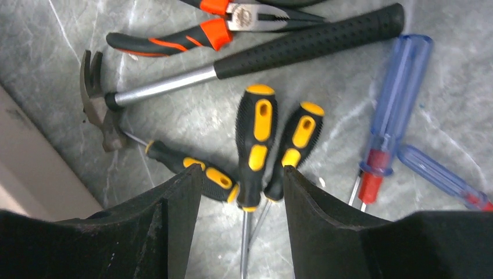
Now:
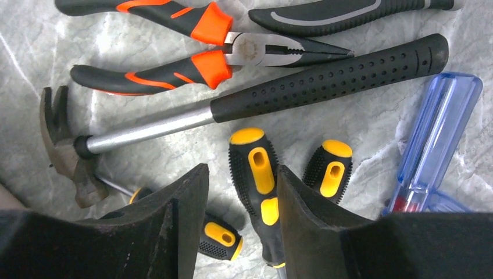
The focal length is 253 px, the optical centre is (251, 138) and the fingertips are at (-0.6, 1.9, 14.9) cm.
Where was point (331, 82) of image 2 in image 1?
[310, 43]
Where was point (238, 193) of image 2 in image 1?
[235, 139]
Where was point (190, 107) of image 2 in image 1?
[198, 67]
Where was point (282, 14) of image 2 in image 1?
out of view
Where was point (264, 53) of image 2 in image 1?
[257, 20]
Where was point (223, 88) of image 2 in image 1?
[225, 53]
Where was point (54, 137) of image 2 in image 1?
[90, 91]
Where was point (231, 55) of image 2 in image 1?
[231, 22]
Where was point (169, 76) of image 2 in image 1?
[182, 39]
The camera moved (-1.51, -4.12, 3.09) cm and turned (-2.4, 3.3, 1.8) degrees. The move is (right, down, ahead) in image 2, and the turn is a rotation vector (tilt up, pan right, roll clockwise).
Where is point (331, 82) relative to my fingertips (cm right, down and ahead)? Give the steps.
Match in image 1: (310, 43)
Lens distortion: small
With the camera's turn undone = (310, 43) rotated by (2.4, -3.3, -1.8) degrees = (293, 30)
Parallax in y = 30 - 82 = -52 px
Pixels from centre = 30 - 138 = -108 px
Depth = (focal length * move down - pixels from centre * move ahead) / parallax = (253 * (-4.12) - (-108) * 3.09) / (-52) = (-1042.36 - (-333.72)) / (-52) = -708.64 / (-52) = 13.6 cm
Right of the camera = (x - centre x) * depth / focal length = (331 - 251) * 13.6 / 253 = 4.3 cm
Down from the camera = (y - centre y) * depth / focal length = (82 - 138) * 13.6 / 253 = -3.0 cm
From the fingertips = (right, down, depth) - fingertips = (4.3, -3.0, 13.6) - (-0.6, 1.9, 14.9) = (4.9, -4.9, -1.3) cm
Between the fingers? no
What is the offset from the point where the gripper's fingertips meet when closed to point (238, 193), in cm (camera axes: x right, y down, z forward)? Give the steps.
Match in image 1: (235, 139)
Lens distortion: small
With the camera's turn undone = (235, 139) rotated by (2.4, -3.3, -1.8) degrees = (220, 129)
Parallax in y = 129 - 193 = -64 px
Pixels from centre = 129 - 138 = -9 px
Depth = (focal length * move down - pixels from centre * move ahead) / parallax = (253 * (-4.12) - (-9) * 3.09) / (-64) = (-1042.36 - (-27.81)) / (-64) = -1014.55 / (-64) = 15.9 cm
Right of the camera = (x - centre x) * depth / focal length = (238 - 251) * 15.9 / 253 = -0.8 cm
Down from the camera = (y - centre y) * depth / focal length = (193 - 138) * 15.9 / 253 = 3.5 cm
From the fingertips = (right, down, depth) - fingertips = (-0.8, 3.5, 15.9) - (-0.6, 1.9, 14.9) = (-0.2, 1.6, 1.0) cm
Between the fingers? maybe
